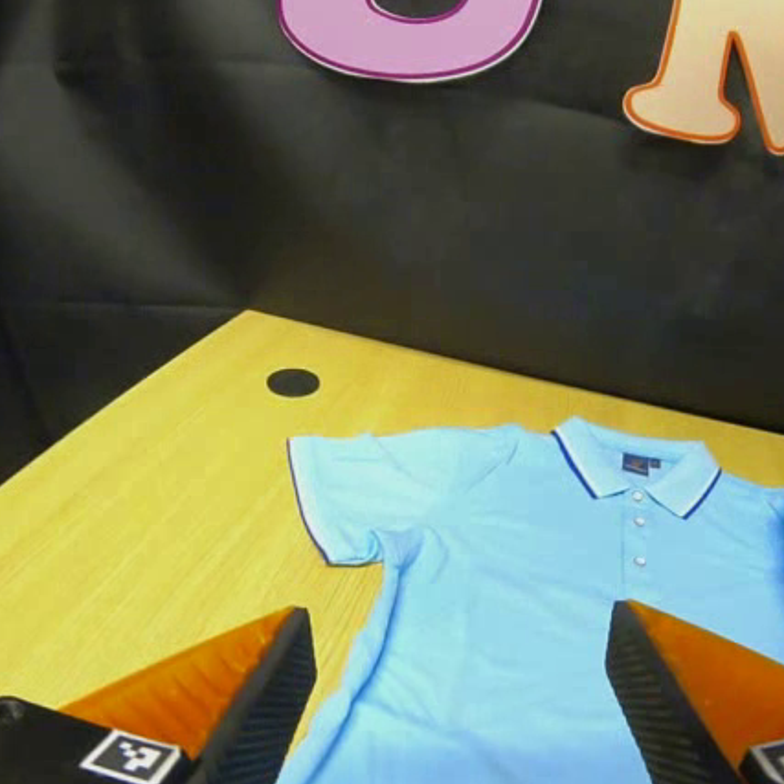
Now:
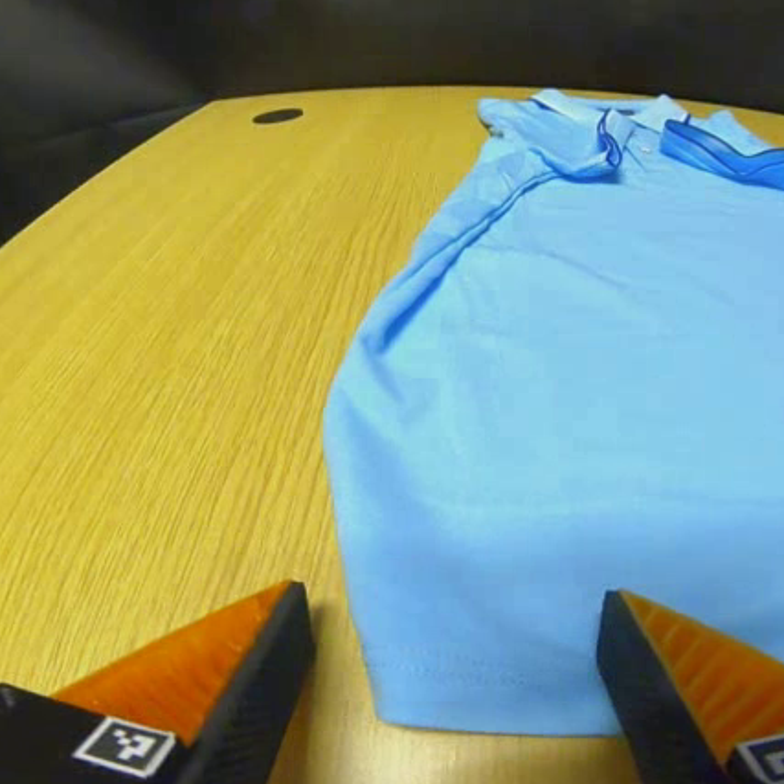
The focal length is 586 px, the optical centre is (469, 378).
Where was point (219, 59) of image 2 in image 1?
[264, 260]
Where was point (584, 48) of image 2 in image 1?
[634, 362]
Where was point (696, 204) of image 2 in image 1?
hidden
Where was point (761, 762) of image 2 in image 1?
on the gripper
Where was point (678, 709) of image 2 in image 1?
on the gripper
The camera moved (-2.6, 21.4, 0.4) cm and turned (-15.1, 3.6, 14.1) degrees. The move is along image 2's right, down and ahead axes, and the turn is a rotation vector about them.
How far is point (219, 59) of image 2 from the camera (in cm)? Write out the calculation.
Match in image 1: (264, 260)
Lens distortion: too large to triangulate
Estimated depth ≈ 57.1 cm
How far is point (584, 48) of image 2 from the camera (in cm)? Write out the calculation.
Match in image 1: (634, 362)
Lens distortion: too large to triangulate
Estimated depth ≈ 58.5 cm
